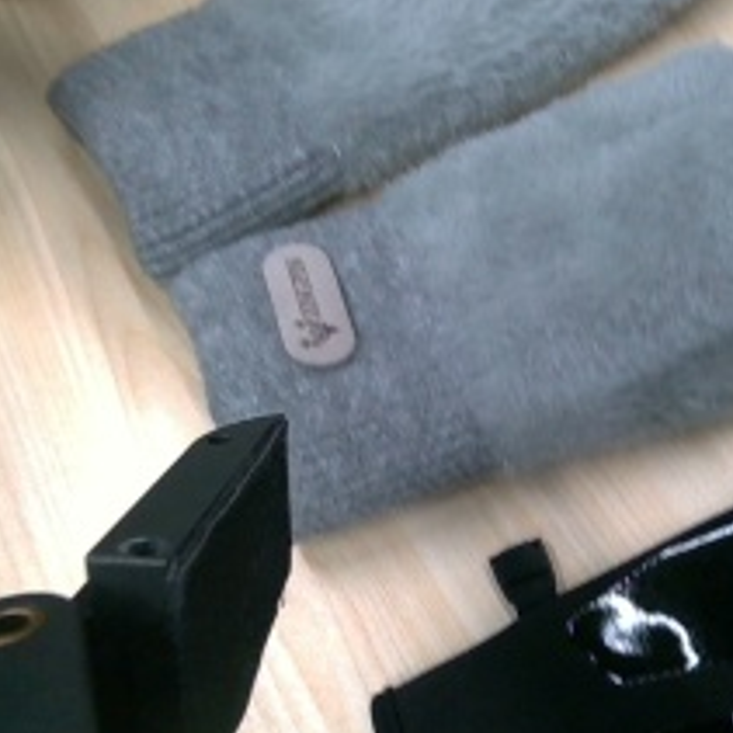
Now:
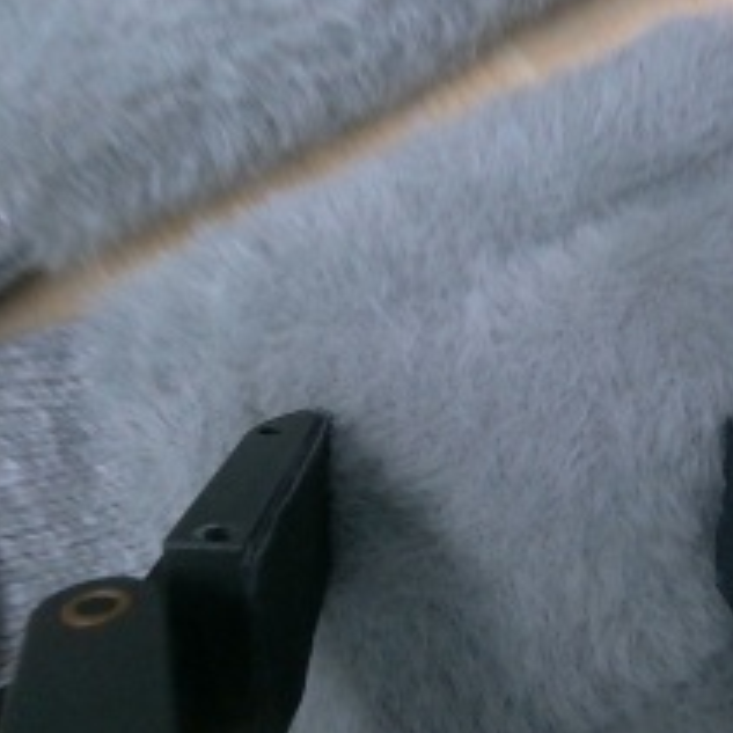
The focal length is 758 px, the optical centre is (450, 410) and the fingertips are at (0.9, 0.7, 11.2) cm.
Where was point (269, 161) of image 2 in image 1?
[474, 124]
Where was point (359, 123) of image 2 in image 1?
[522, 104]
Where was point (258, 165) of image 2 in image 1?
[469, 125]
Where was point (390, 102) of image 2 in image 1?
[538, 95]
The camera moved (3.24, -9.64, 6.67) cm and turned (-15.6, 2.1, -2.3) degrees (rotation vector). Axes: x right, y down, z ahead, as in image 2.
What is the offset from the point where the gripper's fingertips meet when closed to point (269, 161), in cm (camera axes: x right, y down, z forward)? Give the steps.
Match in image 1: (474, 124)
Lens distortion: small
Without the rotation = (474, 124) rotated by (15.6, -2.1, 2.3) degrees = (466, -145)
Shift in y = -145 - 161 = -306 px
Pixels from centre = -145 - 410 = -555 px
Depth = (focal length * move down - pixels from centre * move ahead) / shift = (758 * (-9.64) - (-555) * 6.67) / (-306) = (-7307.12 - (-3701.85)) / (-306) = -3605.27 / (-306) = 11.8 cm
Right of the camera = (x - centre x) * depth / focal length = (269 - 450) * 11.8 / 758 = -2.8 cm
Down from the camera = (y - centre y) * depth / focal length = (161 - 410) * 11.8 / 758 = -3.9 cm
From the fingertips = (right, down, depth) - fingertips = (-2.8, -3.9, 11.8) - (0.9, 0.7, 11.2) = (-3.7, -4.6, 0.6) cm
Between the fingers? no
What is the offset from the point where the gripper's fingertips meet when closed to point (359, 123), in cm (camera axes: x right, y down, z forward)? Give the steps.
Match in image 1: (522, 104)
Lens distortion: small
Without the rotation = (522, 104) rotated by (15.6, -2.1, 2.3) degrees = (523, -168)
Shift in y = -168 - 123 = -291 px
Pixels from centre = -168 - 410 = -578 px
Depth = (focal length * move down - pixels from centre * move ahead) / shift = (758 * (-9.64) - (-578) * 6.67) / (-291) = (-7307.12 - (-3855.26)) / (-291) = -3451.86 / (-291) = 11.9 cm
Right of the camera = (x - centre x) * depth / focal length = (359 - 450) * 11.9 / 758 = -1.4 cm
Down from the camera = (y - centre y) * depth / focal length = (123 - 410) * 11.9 / 758 = -4.5 cm
From the fingertips = (right, down, depth) - fingertips = (-1.4, -4.5, 11.9) - (0.9, 0.7, 11.2) = (-2.3, -5.2, 0.7) cm
Between the fingers? no
